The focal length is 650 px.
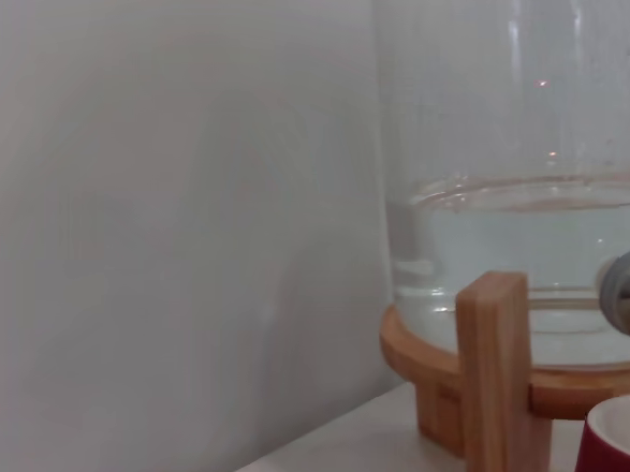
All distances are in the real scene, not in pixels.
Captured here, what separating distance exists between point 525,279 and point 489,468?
63 mm

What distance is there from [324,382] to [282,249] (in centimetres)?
9.8

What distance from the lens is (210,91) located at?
1.144 ft

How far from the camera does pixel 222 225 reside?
14.30 inches

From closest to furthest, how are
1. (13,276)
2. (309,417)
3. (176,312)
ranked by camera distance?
(13,276)
(176,312)
(309,417)

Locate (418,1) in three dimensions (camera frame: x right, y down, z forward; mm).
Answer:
(42, -95, 270)

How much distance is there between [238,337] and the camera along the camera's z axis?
0.38 m

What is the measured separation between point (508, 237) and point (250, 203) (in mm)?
174

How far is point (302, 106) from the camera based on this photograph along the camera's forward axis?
15.34 inches

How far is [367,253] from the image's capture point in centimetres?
44.0

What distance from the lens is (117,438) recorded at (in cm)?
33.6

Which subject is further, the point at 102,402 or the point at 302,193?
the point at 302,193

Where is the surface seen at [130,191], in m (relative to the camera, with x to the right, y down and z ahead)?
(-0.092, -0.022, 0.326)

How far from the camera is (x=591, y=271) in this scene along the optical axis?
0.23 metres

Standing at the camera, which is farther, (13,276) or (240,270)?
(240,270)

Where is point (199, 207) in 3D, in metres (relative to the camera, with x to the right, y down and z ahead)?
(-0.063, -0.015, 0.352)

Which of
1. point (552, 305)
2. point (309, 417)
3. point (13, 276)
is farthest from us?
point (309, 417)

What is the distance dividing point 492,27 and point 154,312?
0.21 m

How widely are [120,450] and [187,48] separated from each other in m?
0.21

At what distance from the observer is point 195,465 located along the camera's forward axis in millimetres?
369

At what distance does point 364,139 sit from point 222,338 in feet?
0.52

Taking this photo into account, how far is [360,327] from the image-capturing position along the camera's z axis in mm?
444
